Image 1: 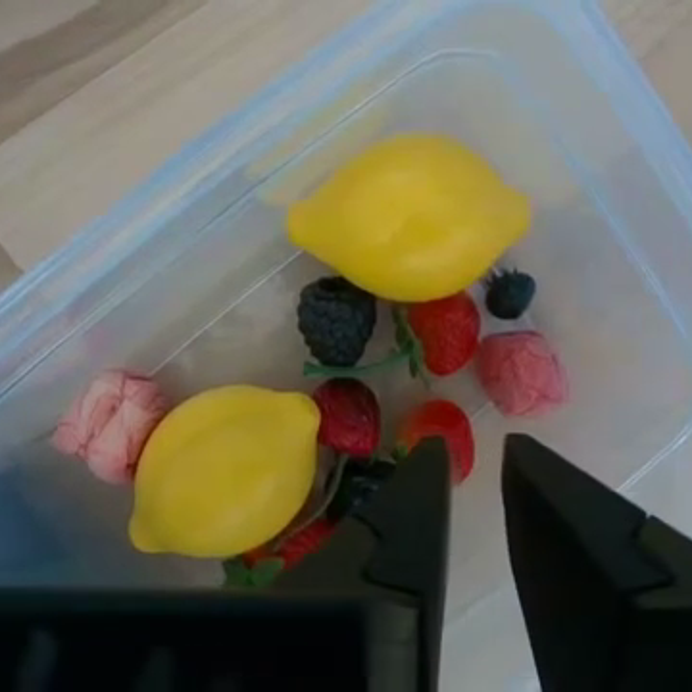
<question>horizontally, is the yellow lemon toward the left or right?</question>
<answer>left</answer>
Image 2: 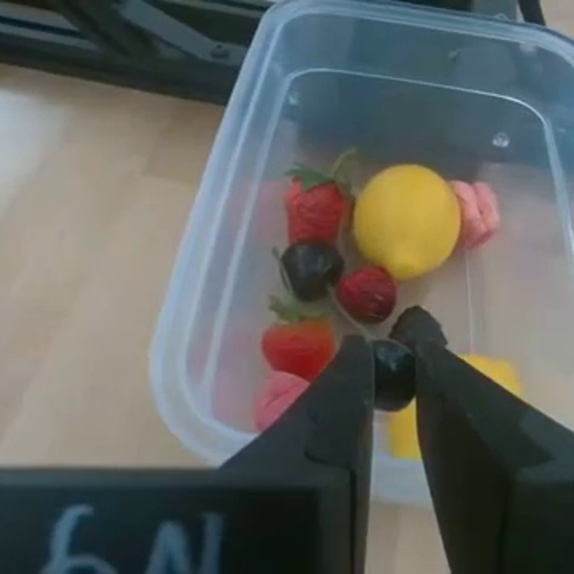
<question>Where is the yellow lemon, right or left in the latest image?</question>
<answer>right</answer>
